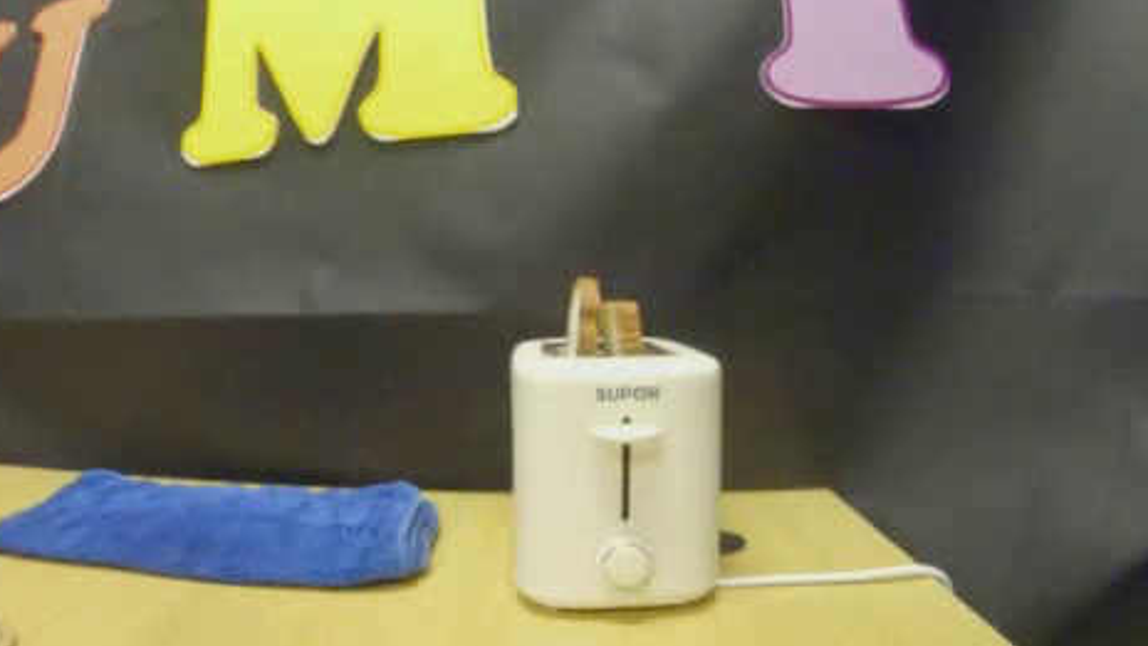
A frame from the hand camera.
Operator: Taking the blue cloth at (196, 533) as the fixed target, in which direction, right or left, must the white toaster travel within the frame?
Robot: Left
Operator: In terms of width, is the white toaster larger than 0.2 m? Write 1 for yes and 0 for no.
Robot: 0
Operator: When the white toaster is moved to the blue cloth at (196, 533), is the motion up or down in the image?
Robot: Down
